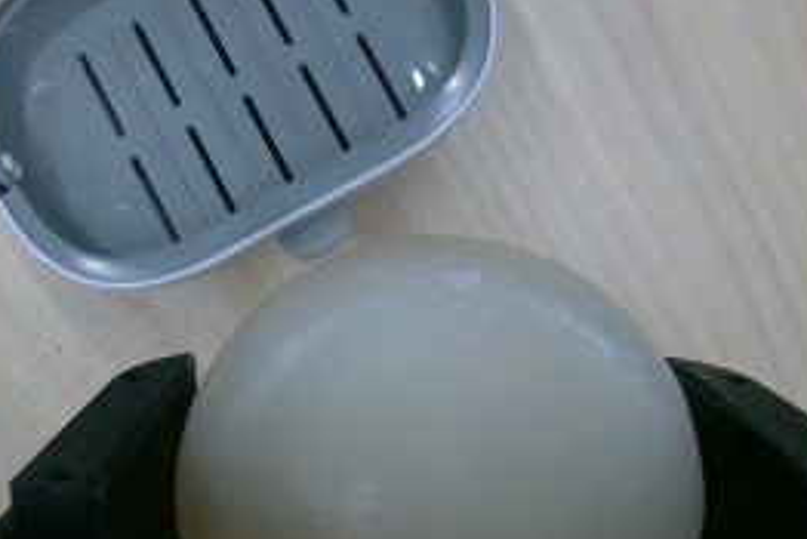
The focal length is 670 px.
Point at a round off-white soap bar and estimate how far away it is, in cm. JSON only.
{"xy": [445, 494], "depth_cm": 7.6}
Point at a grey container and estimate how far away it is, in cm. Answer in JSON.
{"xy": [180, 118], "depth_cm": 18.3}
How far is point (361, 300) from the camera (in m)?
0.076
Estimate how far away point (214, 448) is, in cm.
8.0
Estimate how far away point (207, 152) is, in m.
0.186
